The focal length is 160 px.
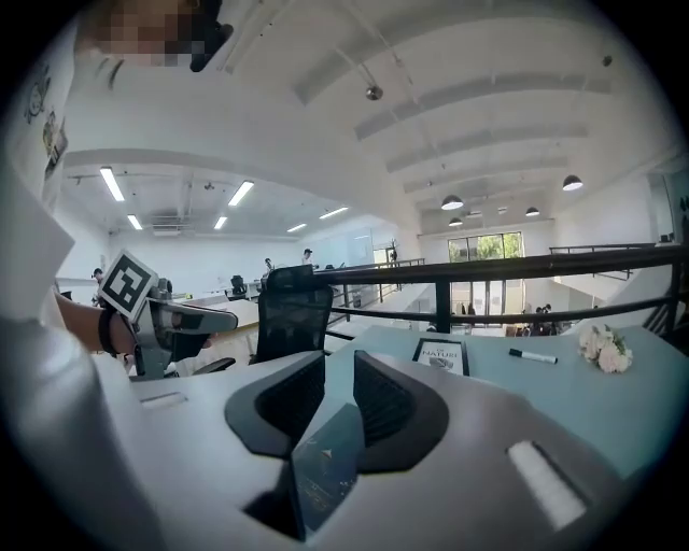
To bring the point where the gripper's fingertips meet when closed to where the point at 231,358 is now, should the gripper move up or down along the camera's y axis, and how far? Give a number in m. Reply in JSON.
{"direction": "down", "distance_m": 0.415}

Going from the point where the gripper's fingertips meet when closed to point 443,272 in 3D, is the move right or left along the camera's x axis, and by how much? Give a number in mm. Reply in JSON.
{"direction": "right", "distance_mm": 412}

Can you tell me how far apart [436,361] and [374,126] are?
3652 mm

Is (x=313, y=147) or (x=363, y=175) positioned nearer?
(x=313, y=147)

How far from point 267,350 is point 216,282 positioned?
533.8cm

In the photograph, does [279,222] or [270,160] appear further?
[279,222]

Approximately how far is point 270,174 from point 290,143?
60.5cm

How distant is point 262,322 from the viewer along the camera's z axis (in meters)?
0.933

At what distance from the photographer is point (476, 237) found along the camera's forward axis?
439.1 cm

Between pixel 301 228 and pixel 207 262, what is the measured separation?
349.9 centimetres

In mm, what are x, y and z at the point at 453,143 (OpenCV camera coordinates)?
(2462, -2856, 2614)

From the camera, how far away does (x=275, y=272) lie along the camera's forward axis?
3.374 ft

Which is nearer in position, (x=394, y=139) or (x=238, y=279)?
(x=394, y=139)

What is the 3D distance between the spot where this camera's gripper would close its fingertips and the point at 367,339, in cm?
54.9

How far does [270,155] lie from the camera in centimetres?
160.2

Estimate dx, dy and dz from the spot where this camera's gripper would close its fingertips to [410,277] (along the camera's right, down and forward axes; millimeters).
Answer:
(306, -29, 579)

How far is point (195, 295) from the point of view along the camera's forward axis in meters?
4.049

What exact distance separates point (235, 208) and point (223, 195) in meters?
0.749

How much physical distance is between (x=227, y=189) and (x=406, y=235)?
17.172 ft

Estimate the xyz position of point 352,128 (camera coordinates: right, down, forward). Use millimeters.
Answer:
(190, -2880, 2624)

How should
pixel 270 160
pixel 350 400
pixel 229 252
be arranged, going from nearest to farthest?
pixel 350 400, pixel 270 160, pixel 229 252

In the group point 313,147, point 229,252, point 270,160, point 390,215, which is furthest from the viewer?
point 229,252

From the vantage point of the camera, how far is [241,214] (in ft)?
14.721

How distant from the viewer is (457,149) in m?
2.632

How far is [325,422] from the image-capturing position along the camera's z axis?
0.235 m

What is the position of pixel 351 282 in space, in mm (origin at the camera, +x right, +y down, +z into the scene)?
(47, 60, 899)

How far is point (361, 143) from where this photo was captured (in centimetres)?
293.1
